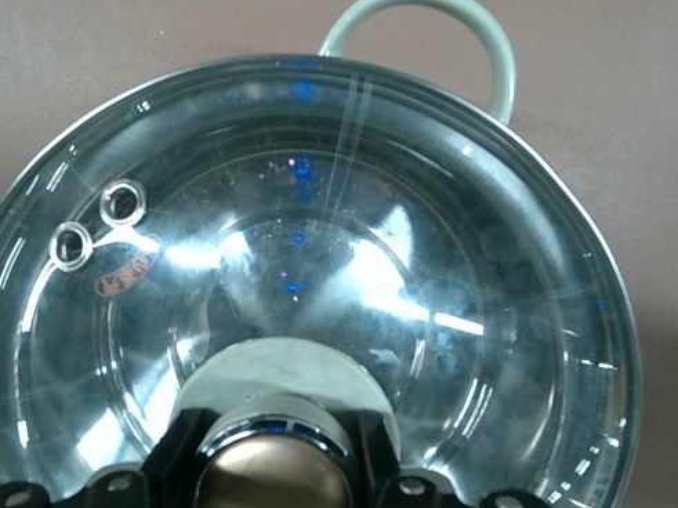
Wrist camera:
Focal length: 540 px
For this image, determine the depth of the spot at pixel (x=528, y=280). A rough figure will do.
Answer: 203 millimetres.
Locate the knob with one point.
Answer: (x=274, y=497)
